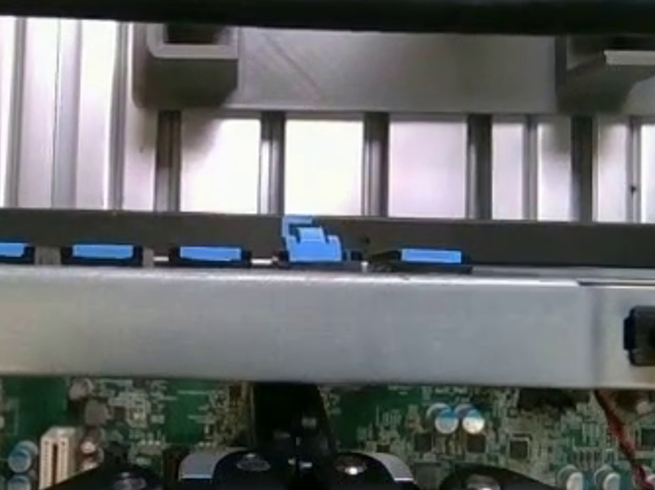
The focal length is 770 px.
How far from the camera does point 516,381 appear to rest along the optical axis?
0.412ft

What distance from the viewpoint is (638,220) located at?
1.024ft

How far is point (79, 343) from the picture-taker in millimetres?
116

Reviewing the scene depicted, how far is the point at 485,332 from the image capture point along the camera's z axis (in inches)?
4.92

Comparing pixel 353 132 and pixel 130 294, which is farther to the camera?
pixel 353 132

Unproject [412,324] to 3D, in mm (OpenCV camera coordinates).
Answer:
(13, 12, 123)

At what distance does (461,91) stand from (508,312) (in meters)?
0.19

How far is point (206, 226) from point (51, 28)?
0.325ft

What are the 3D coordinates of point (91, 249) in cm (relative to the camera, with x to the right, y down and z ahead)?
(-4.3, 0.1, 13.8)

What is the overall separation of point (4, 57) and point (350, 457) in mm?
225

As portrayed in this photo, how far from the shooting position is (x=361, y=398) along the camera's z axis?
10.87 inches

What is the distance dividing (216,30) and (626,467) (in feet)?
0.69

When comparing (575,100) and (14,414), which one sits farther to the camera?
(575,100)

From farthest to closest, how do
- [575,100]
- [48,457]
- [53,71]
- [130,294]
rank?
[575,100] > [53,71] > [48,457] > [130,294]

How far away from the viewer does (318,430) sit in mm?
138

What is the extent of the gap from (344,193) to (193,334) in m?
0.18

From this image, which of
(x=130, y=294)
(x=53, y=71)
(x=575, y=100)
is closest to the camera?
(x=130, y=294)

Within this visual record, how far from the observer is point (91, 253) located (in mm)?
137

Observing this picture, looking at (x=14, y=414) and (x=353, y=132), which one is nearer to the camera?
(x=14, y=414)

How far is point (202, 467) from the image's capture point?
0.397ft

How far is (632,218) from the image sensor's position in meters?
0.31

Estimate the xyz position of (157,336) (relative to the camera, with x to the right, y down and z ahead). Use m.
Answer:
(-0.026, 0.014, 0.118)

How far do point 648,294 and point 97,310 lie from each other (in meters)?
0.09
